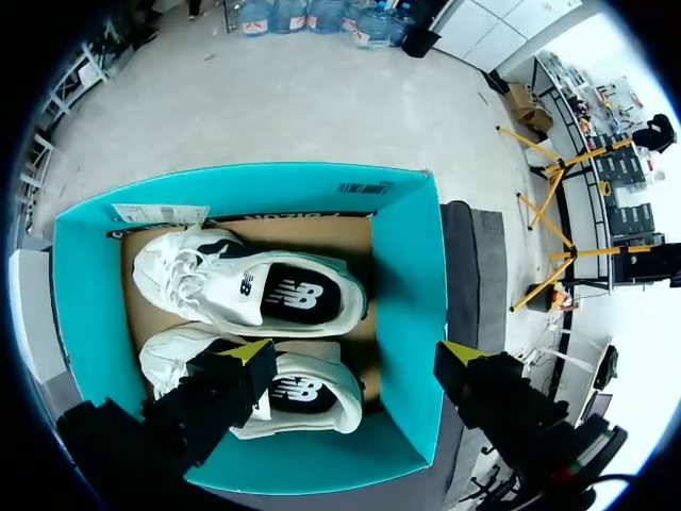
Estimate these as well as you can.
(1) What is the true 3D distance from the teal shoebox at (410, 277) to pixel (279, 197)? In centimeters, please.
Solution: 13.8
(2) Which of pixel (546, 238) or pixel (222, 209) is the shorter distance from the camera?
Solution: pixel (222, 209)
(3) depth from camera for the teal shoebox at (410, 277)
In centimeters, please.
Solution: 19.8
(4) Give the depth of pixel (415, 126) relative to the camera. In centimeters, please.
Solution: 121.7
